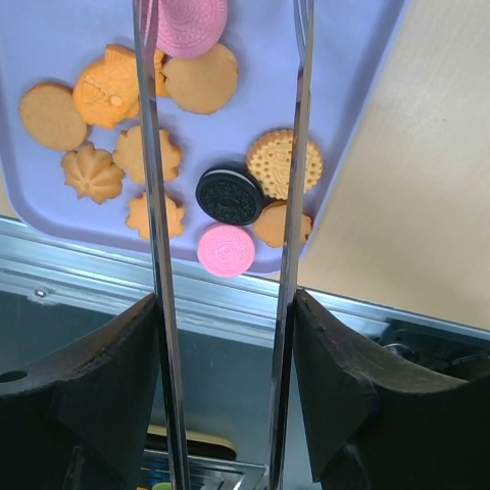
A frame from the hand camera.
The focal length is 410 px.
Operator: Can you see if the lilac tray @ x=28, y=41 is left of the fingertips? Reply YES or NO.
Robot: YES
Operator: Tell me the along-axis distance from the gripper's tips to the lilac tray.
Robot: roughly 15.4 cm
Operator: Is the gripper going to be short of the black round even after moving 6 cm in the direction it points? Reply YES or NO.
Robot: YES
